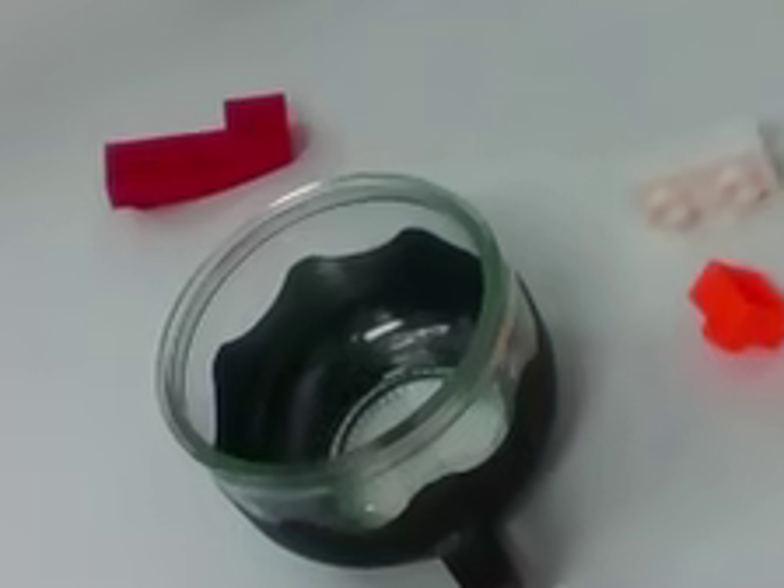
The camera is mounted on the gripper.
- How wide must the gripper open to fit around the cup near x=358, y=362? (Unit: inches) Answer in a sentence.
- To fit around the cup near x=358, y=362, the fingers should spread 3.3 in.
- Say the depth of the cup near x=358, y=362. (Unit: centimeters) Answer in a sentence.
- The range from the camera to the cup near x=358, y=362 is 46.0 cm.
